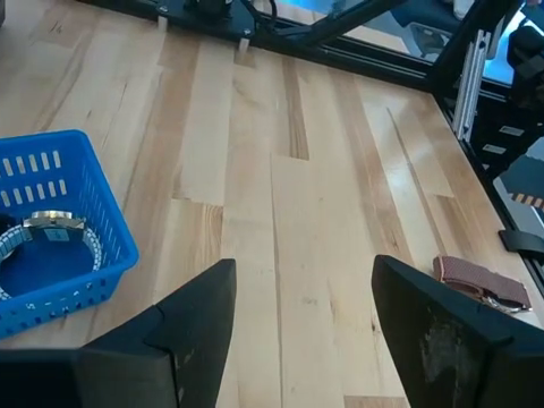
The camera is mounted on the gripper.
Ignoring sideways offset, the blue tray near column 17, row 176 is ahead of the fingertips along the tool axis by 13.4 centimeters.
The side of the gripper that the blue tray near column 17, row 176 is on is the left.
